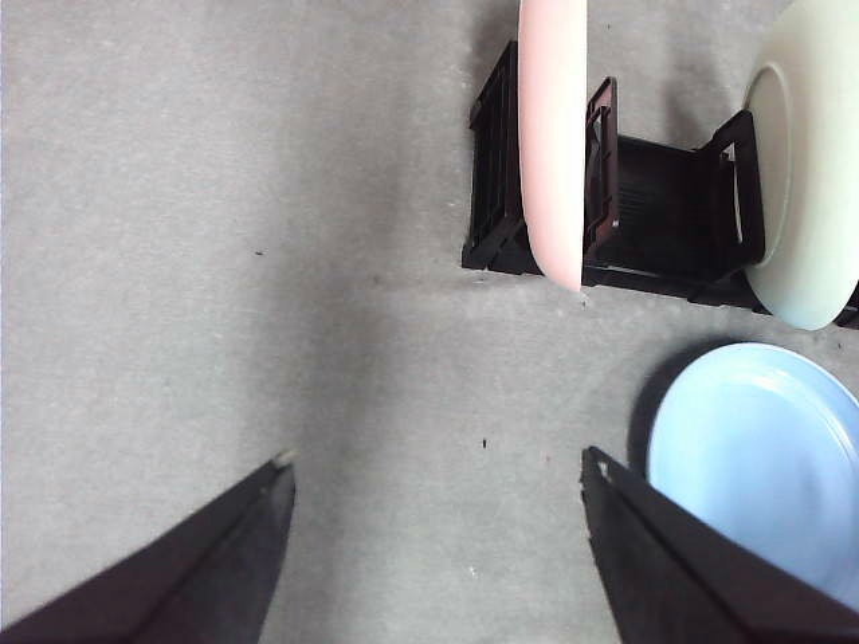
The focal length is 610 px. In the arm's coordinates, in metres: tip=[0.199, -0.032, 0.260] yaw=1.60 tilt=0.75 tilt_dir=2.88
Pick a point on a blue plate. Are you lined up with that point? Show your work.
Blue plate: pixel (759, 458)
Going straight down, the gripper lands at: (334, 521)
Offset right in the picture ≈ 0.282 m
Offset up in the picture ≈ 0.041 m
Picture right, in the arm's axes = (cos(yaw), sin(yaw)) = (cos(1.60), sin(1.60)) = (-0.029, 1.000)
Picture up, in the arm's axes = (-sin(yaw), cos(yaw)) = (-1.000, -0.029)
Move = offset right × picture right + offset up × picture up = 0.282 × (-0.029, 1.000) + 0.041 × (-1.000, -0.029) = (-0.049, 0.281) m
Target = tip + move = (0.199, -0.032) + (-0.049, 0.281) = (0.150, 0.249) m
Distance to move = √((-0.049)² + 0.281²) = 0.285 m
Lined up (within 0.02 m)? 0.285 ≥ 0.02, so no
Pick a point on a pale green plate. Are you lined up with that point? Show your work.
Pale green plate: pixel (805, 161)
Going straight down, the gripper lands at: (334, 521)
Offset right in the picture ≈ 0.210 m
Offset up in the picture ≈ 0.164 m
Picture right, in the arm's axes = (cos(yaw), sin(yaw)) = (cos(1.60), sin(1.60)) = (-0.029, 1.000)
Picture up, in the arm's axes = (-sin(yaw), cos(yaw)) = (-1.000, -0.029)
Move = offset right × picture right + offset up × picture up = 0.210 × (-0.029, 1.000) + 0.164 × (-1.000, -0.029) = (-0.170, 0.205) m
Target = tip + move = (0.199, -0.032) + (-0.170, 0.205) = (0.029, 0.173) m
Distance to move = √((-0.170)² + 0.205²) = 0.266 m
Lined up (within 0.02 m)? 0.266 ≥ 0.02, so no
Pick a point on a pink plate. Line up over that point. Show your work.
Pink plate: pixel (553, 134)
Going straight down, the gripper lands at: (334, 521)
Offset right in the picture ≈ 0.068 m
Offset up in the picture ≈ 0.148 m
Picture right, in the arm's axes = (cos(yaw), sin(yaw)) = (cos(1.60), sin(1.60)) = (-0.029, 1.000)
Picture up, in the arm's axes = (-sin(yaw), cos(yaw)) = (-1.000, -0.029)
Move = offset right × picture right + offset up × picture up = 0.068 × (-0.029, 1.000) + 0.148 × (-1.000, -0.029) = (-0.150, 0.064) m
Target = tip + move = (0.199, -0.032) + (-0.150, 0.064) = (0.049, 0.032) m
Distance to move = √((-0.150)² + 0.064²) = 0.163 m
Lined up before the move (within 0.02 m)? 0.163 ≥ 0.02, so no
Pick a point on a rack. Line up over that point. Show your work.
Rack: pixel (658, 201)
Going straight down, the gripper lands at: (334, 521)
Offset right in the picture ≈ 0.223 m
Offset up in the picture ≈ 0.223 m
Picture right, in the arm's axes = (cos(yaw), sin(yaw)) = (cos(1.60), sin(1.60)) = (-0.029, 1.000)
Picture up, in the arm's axes = (-sin(yaw), cos(yaw)) = (-1.000, -0.029)
Move = offset right × picture right + offset up × picture up = 0.223 × (-0.029, 1.000) + 0.223 × (-1.000, -0.029) = (-0.229, 0.217) m
Target = tip + move = (0.199, -0.032) + (-0.229, 0.217) = (-0.030, 0.185) m
Distance to move = √((-0.229)² + 0.217²) = 0.315 m
Lined up before the move (within 0.02 m)? 0.315 ≥ 0.02, so no
